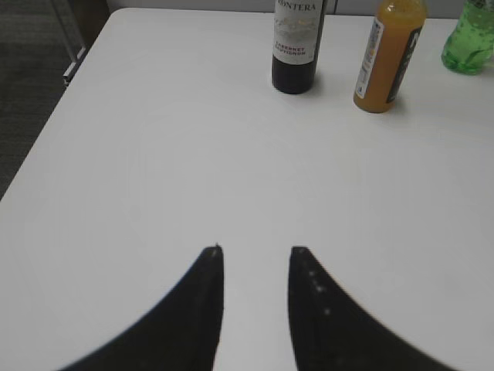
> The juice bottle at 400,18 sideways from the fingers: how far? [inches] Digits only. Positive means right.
+5.8
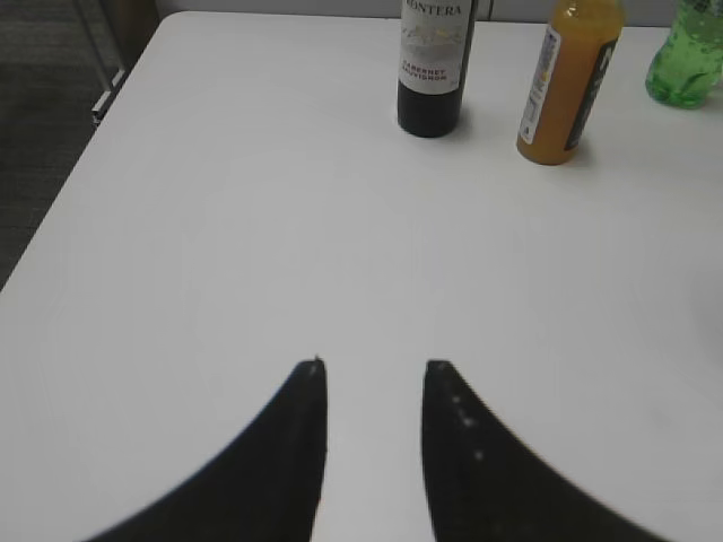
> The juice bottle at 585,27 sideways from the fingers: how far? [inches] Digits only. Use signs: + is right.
+5.8
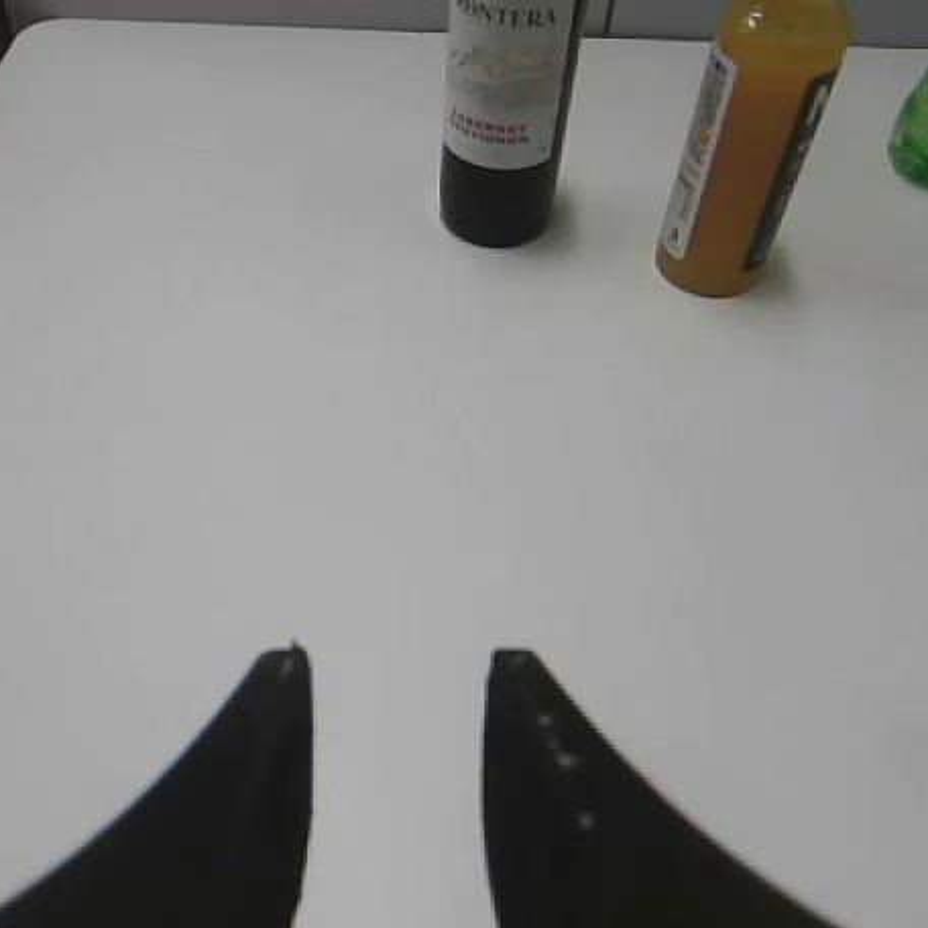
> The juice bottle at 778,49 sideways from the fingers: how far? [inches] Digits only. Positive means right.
+5.8
